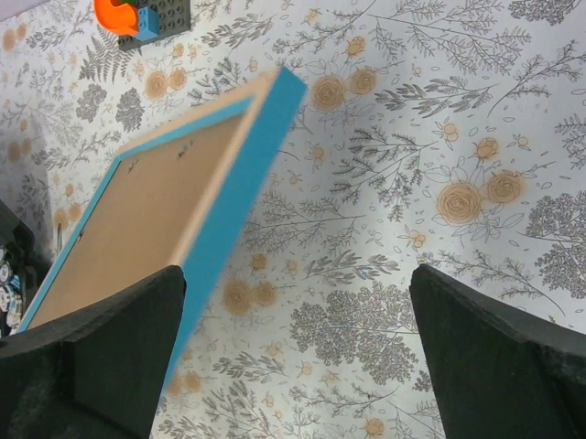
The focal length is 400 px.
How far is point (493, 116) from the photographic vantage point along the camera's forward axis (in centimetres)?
35.9

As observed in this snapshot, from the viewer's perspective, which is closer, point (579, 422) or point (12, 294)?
point (579, 422)

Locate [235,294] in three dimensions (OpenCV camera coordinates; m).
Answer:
(-0.071, 0.094, 0.493)

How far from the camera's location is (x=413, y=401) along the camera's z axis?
1.289 feet

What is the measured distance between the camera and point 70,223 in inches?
25.19

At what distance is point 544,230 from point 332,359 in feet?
0.809

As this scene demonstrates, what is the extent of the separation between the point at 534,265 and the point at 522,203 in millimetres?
56

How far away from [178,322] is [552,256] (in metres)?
0.331

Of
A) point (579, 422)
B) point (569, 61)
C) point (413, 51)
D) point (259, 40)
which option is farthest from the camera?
point (259, 40)

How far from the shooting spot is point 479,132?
0.365 m

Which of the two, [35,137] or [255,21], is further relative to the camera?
[35,137]

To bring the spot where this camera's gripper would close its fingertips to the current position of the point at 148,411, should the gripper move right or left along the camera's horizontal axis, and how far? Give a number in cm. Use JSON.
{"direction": "left", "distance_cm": 4.4}

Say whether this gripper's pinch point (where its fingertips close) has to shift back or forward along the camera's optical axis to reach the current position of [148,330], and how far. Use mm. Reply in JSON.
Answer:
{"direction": "back", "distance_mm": 35}

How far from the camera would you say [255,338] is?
48.0cm

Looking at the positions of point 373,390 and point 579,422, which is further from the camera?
point 373,390

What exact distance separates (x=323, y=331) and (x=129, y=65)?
0.463 metres

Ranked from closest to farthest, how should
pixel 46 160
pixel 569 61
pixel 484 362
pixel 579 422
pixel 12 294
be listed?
pixel 579 422 < pixel 484 362 < pixel 569 61 < pixel 12 294 < pixel 46 160

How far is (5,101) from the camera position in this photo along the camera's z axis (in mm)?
728

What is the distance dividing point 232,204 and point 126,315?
0.104 m

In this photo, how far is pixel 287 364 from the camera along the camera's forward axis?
1.509 feet

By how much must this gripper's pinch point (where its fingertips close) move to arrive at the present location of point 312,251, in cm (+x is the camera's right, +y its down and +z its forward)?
(2.1, 1.6, 29.5)

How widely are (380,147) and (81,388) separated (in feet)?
1.214

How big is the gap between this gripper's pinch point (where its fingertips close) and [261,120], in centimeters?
9.5

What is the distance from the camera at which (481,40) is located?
36.3cm

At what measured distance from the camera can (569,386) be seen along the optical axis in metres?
0.061

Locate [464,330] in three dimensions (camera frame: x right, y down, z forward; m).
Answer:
(0.044, 0.029, 0.100)

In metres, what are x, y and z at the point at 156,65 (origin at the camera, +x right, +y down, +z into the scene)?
(-0.190, -0.214, 0.553)
